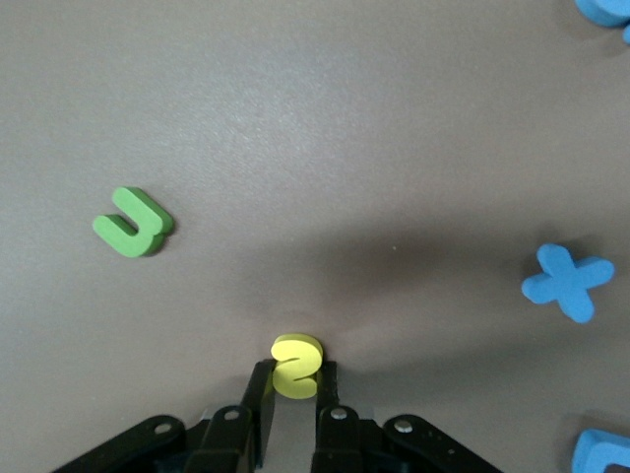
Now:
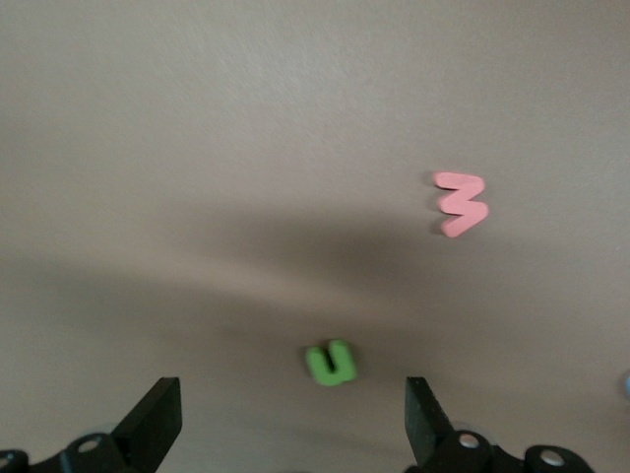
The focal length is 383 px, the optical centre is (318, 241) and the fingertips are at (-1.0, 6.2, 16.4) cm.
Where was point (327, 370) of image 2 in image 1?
[126, 230]
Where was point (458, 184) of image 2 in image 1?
out of view
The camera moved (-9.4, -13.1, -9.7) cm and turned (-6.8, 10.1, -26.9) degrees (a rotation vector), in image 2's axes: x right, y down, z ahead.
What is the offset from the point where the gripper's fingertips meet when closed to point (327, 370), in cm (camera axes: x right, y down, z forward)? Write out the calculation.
Match in image 1: (126, 230)
Lens distortion: small
Corrected for the turn = (126, 230) rotated by (6.8, -10.1, 26.9) degrees = (70, 67)
Shift in y = 67 - 370 = -303 px
Pixels from centre = 67 - 241 = -174 px
Depth = (focal length * move down - pixels from centre * move ahead) / shift = (383 * (-13.1) - (-174) * (-9.7)) / (-303) = (-5017.3 - 1687.8) / (-303) = -6705.1 / (-303) = 22.1 cm
Right of the camera = (x - centre x) * depth / focal length = (327 - 318) * 22.1 / 383 = 0.5 cm
Down from the camera = (y - centre y) * depth / focal length = (370 - 241) * 22.1 / 383 = 7.4 cm
Offset = (right, down, depth) - fingertips = (0.5, 7.4, 22.1) - (-1.0, 6.2, 16.4) = (1.5, 1.2, 5.7) cm
Between the fingers? no
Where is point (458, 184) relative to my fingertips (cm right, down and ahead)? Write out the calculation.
Match in image 1: out of view, so can't triangulate
Depth by eye ≈ 20.0 cm
Right of the camera = (x - centre x) * depth / focal length = (458 - 318) * 20.0 / 383 = 7.3 cm
Down from the camera = (y - centre y) * depth / focal length = (184 - 241) * 20.0 / 383 = -3.0 cm
Offset = (right, down, depth) - fingertips = (7.3, -3.0, 20.0) - (-1.0, 6.2, 16.4) = (8.3, -9.2, 3.6) cm
Between the fingers? no
